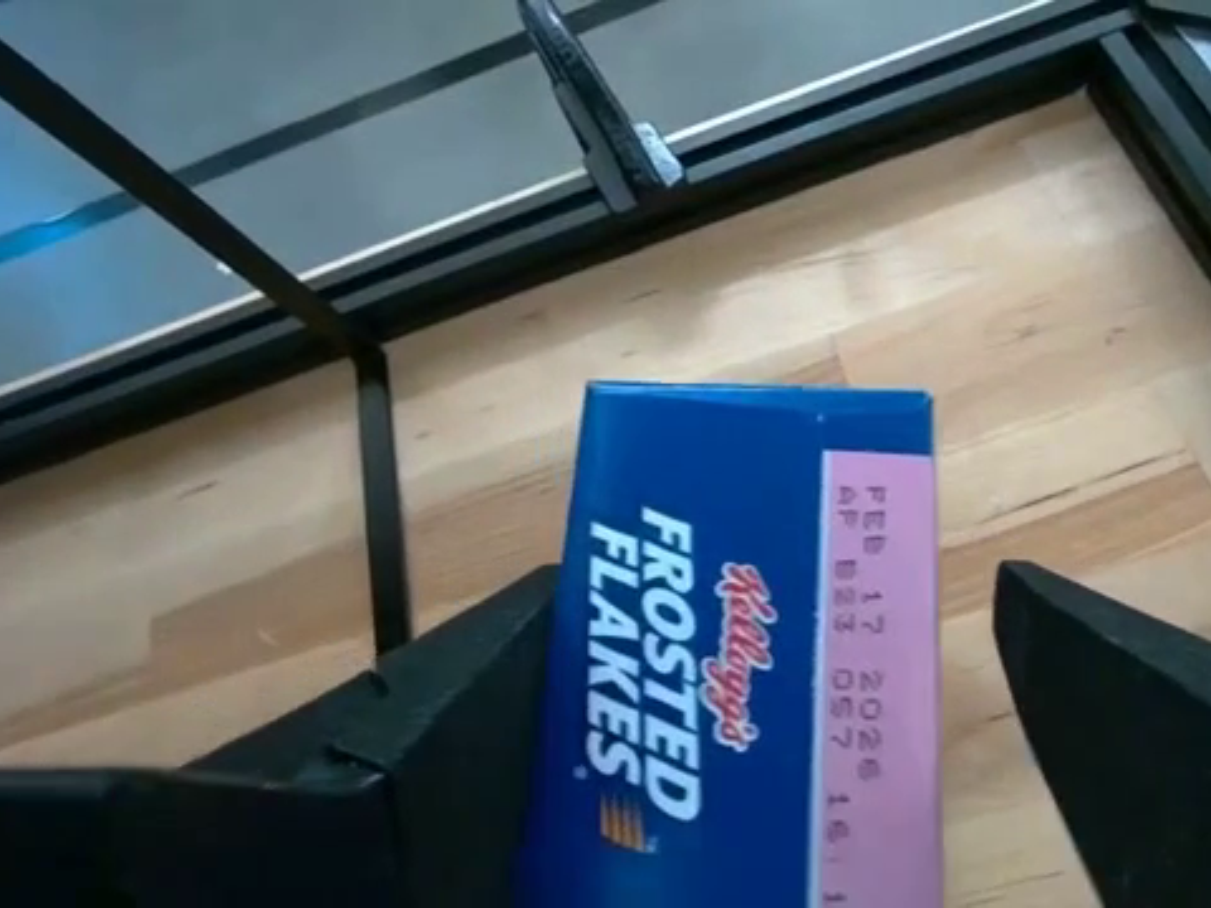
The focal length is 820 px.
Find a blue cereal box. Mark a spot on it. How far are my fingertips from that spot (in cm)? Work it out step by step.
Where the fingertips would meet: at (797, 593), depth ≈ 10.9 cm
Blue cereal box: at (737, 760), depth ≈ 8.4 cm
Ahead = object depth − fingertip depth = 8.4 − 10.9 = -2.5 cm
Right of the fingertips ≈ -0.8 cm
Down from the fingertips ≈ 1.3 cm
Total distance = √(ahead² + right² + down²) = √((-2.5)² + (-0.8)² + 1.3²) = 2.9 cm
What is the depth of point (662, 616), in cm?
8.9
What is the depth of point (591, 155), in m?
0.26
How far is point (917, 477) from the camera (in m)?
0.10
